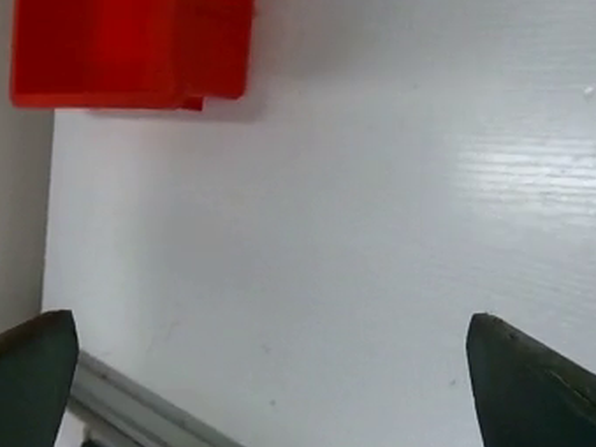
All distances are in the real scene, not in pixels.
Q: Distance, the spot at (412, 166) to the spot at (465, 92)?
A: 5.5 cm.
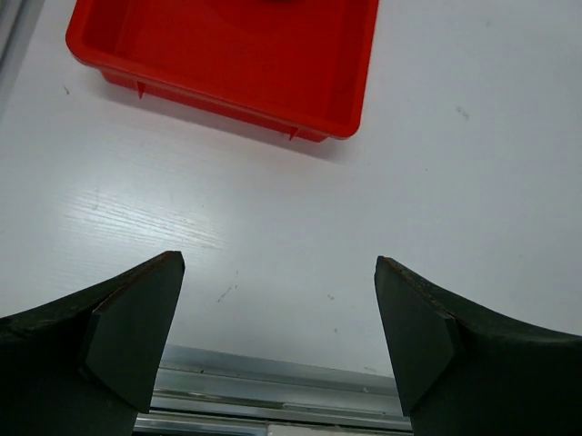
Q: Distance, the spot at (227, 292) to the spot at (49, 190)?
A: 21.2 cm.
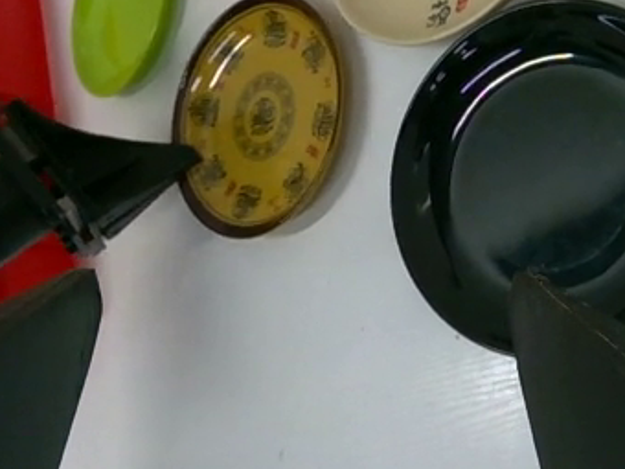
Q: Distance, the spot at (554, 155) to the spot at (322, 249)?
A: 15.0 cm.
